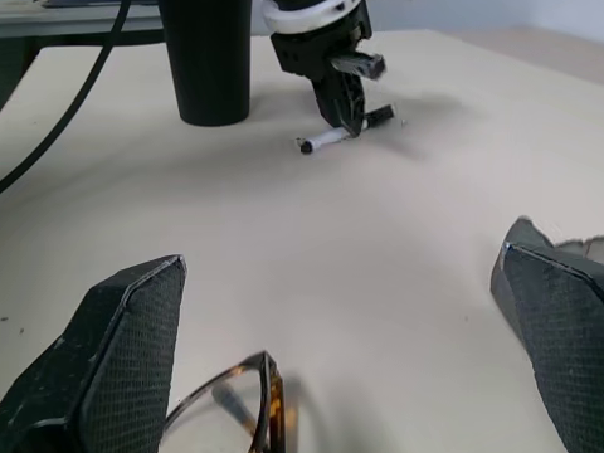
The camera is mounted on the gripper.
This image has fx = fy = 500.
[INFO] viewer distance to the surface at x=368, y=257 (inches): 9.3
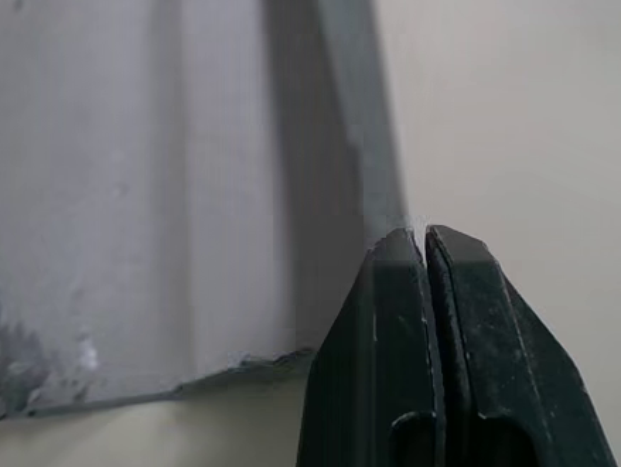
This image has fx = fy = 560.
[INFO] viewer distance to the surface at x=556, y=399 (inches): 2.3
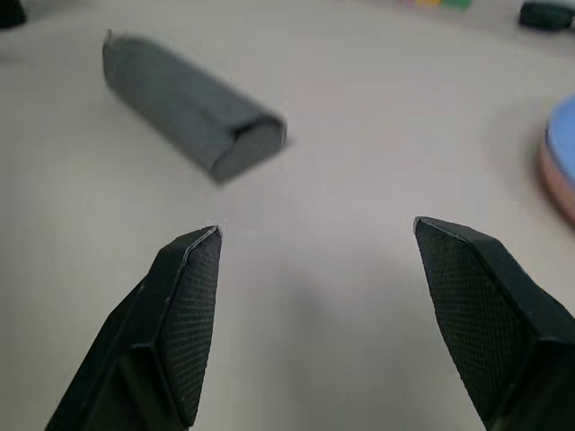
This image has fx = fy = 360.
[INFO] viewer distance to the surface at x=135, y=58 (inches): 10.6
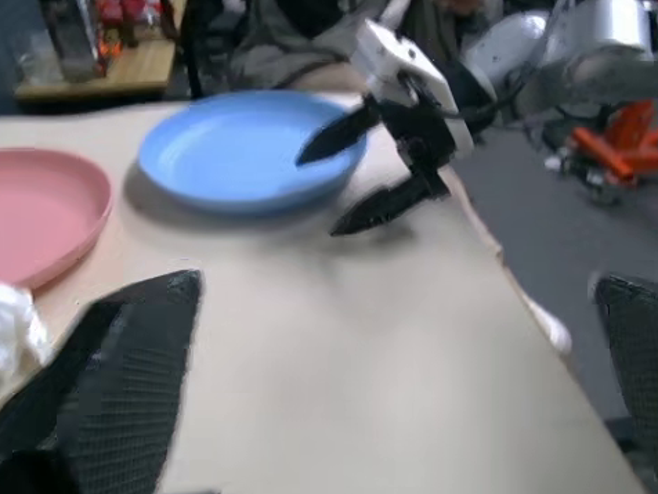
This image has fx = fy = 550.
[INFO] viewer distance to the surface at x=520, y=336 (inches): 12.3
